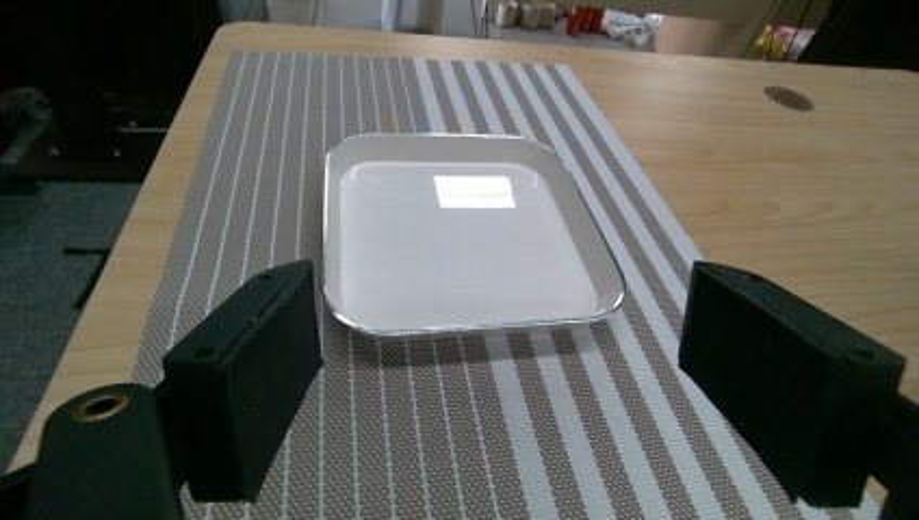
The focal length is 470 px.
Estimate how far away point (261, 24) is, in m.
0.421
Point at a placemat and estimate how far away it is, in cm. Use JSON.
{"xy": [553, 425], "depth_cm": 20.3}
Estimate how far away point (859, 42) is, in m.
1.089
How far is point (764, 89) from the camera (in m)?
0.479
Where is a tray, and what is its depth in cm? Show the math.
Pixel: (467, 250)
Endpoints: (324, 236), (601, 236)
Size in pixels = 601 - 324 = 277 px
True size ≈ 15.9 cm
Depth = focal length * true size / size in pixels = 470 * 15.9 / 277 = 27.0 cm
